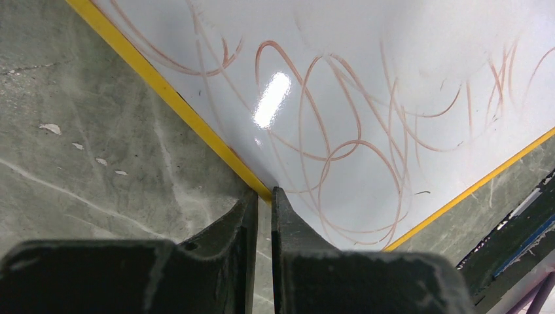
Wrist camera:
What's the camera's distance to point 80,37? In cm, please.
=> Estimated at 9.7cm.
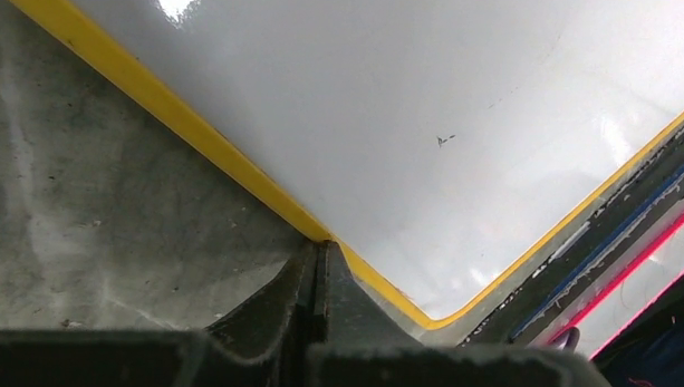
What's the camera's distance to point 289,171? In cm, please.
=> Estimated at 12.7cm.
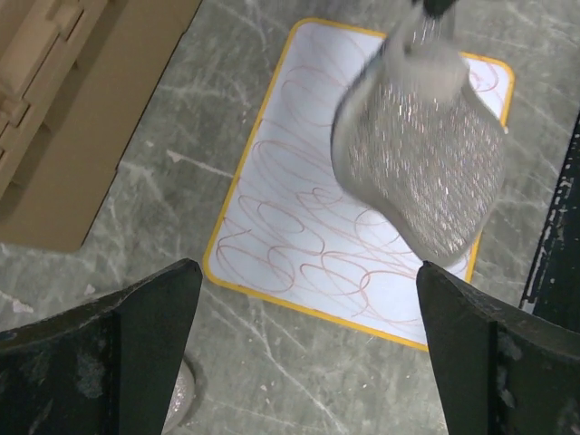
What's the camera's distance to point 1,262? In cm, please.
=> Estimated at 47.4cm.
